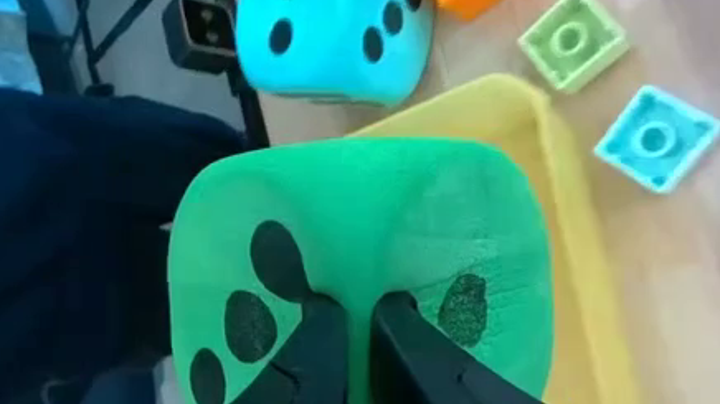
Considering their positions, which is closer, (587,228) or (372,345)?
(372,345)

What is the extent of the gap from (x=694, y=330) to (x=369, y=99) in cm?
18.2

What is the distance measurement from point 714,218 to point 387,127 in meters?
0.141

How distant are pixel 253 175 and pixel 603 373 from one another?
0.540ft

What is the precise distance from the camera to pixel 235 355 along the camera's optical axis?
123 mm

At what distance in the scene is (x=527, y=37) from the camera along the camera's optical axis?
0.843 feet

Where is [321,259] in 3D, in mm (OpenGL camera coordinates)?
(-8, -11, -106)

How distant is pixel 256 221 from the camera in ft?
0.380

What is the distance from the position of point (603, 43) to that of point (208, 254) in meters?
0.198

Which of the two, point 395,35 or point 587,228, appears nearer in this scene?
point 587,228

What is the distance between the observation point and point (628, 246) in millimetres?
252

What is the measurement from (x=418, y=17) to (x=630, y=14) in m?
0.100

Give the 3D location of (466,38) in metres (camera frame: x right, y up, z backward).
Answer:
(0.056, 0.087, -0.300)

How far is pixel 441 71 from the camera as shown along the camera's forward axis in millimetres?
309

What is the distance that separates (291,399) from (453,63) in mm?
268

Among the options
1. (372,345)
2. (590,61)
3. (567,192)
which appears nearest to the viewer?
(372,345)

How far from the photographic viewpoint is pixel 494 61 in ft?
0.955

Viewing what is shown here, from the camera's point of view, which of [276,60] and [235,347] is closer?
[235,347]

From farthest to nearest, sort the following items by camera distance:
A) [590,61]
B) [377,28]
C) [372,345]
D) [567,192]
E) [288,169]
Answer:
[377,28], [590,61], [567,192], [288,169], [372,345]

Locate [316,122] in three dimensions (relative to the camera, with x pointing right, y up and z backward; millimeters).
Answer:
(-30, 53, -367)

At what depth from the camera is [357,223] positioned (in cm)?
10.7

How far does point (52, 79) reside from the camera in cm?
232.8

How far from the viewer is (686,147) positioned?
223mm
